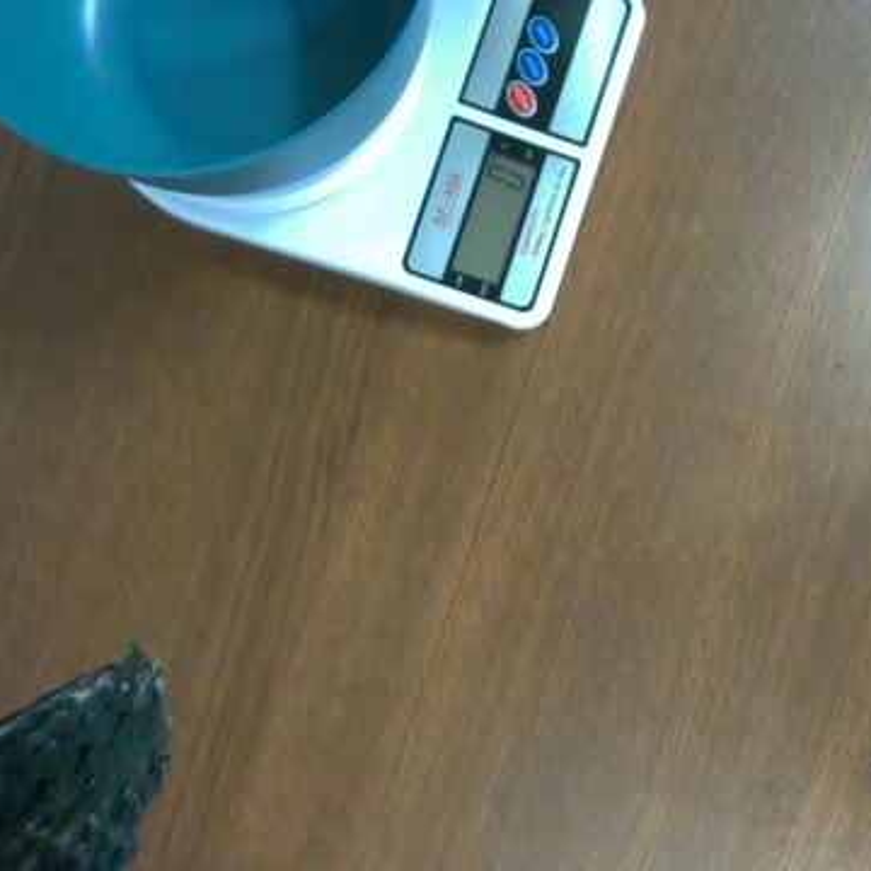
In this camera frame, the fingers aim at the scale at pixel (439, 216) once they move up.
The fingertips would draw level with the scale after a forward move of 255 mm.
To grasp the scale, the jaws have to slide left.
